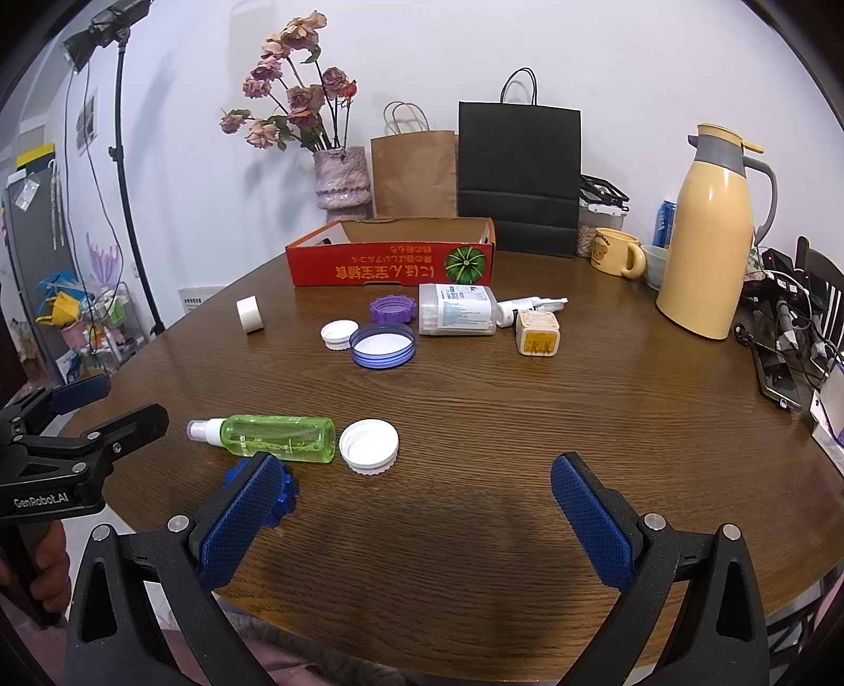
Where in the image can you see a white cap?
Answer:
<368, 446>
